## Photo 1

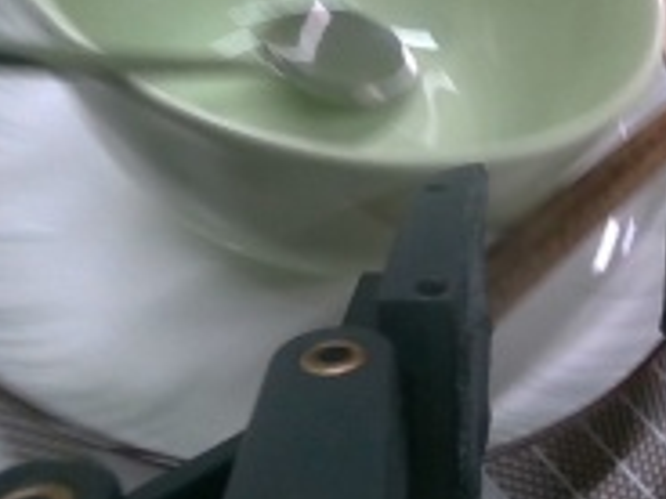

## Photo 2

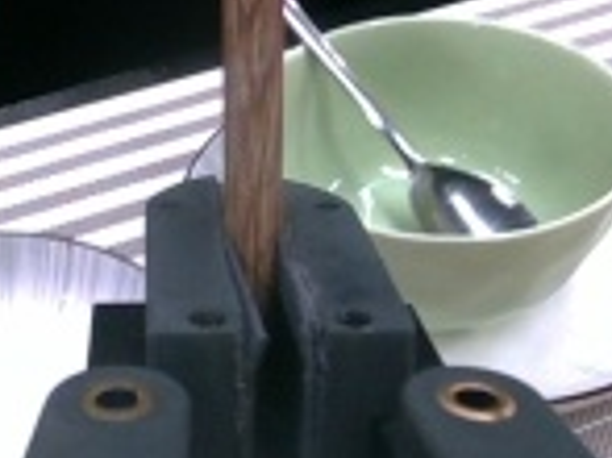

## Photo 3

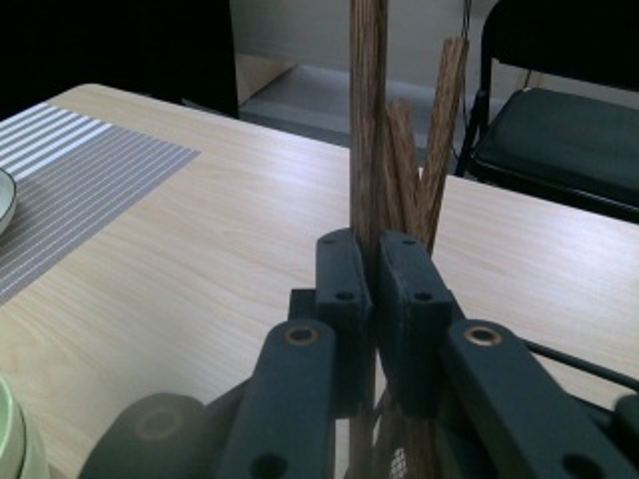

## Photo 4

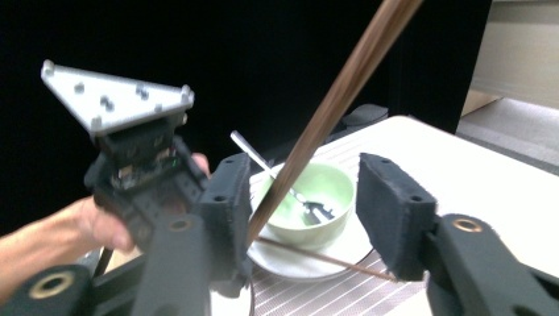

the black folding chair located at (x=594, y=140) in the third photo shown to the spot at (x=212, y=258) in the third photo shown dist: 34.4 inches
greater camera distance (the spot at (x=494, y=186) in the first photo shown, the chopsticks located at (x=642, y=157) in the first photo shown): the chopsticks located at (x=642, y=157) in the first photo shown
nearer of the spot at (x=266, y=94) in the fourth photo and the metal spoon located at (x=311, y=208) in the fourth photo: the metal spoon located at (x=311, y=208) in the fourth photo
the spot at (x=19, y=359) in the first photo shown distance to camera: 6.1 inches
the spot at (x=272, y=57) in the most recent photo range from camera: 53.6 inches
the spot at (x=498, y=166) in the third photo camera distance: 34.7 inches
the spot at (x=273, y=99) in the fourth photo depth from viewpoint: 57.8 inches
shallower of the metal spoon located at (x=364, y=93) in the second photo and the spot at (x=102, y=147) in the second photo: the metal spoon located at (x=364, y=93) in the second photo
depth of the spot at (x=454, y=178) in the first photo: 3.8 inches
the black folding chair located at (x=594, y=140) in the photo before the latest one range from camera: 35.3 inches
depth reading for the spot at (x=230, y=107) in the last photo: 53.8 inches
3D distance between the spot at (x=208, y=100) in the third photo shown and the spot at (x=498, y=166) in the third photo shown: 43.6 inches
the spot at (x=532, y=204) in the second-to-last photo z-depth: 16.3 inches
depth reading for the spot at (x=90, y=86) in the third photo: 25.9 inches
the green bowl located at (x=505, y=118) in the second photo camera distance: 13.4 inches
